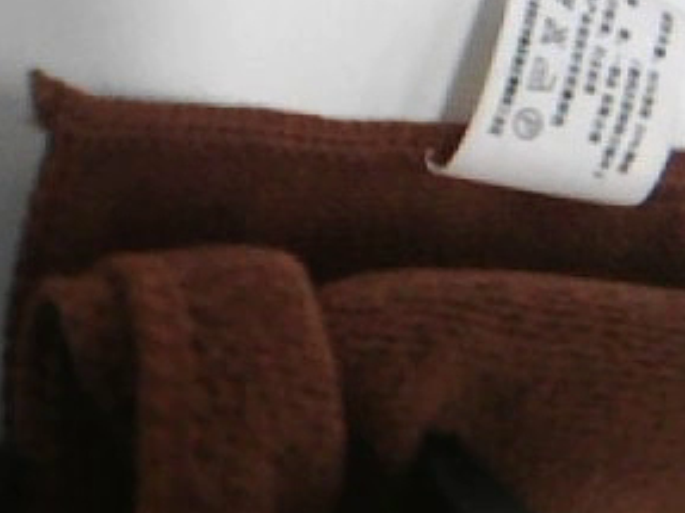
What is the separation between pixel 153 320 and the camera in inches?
3.79

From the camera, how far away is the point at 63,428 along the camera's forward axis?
0.342ft

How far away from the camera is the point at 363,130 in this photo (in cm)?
14.2

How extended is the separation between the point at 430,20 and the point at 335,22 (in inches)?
0.53

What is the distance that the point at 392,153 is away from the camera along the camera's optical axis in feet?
0.472

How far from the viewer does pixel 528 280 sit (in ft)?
0.438

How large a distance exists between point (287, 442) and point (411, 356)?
23 mm

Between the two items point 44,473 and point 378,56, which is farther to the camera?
point 378,56

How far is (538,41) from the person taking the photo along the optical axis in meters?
0.153

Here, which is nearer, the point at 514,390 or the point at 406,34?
the point at 514,390

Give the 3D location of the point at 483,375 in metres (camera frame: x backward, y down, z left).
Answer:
(-0.122, 0.012, -0.014)

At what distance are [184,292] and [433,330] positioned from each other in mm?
31

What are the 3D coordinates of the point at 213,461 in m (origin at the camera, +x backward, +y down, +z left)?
(-0.094, 0.016, 0.010)

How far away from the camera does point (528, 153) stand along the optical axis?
0.152 metres

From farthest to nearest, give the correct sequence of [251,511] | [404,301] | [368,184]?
[368,184] → [404,301] → [251,511]

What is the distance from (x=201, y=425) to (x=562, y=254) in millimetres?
76

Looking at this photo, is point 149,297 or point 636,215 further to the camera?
point 636,215

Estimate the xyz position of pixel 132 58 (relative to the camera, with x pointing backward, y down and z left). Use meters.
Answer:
(-0.129, -0.022, 0.023)

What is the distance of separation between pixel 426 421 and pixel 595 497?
2.4 cm

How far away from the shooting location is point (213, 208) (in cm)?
13.4

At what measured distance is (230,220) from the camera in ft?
0.442

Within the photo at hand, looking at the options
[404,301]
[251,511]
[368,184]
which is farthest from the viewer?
[368,184]
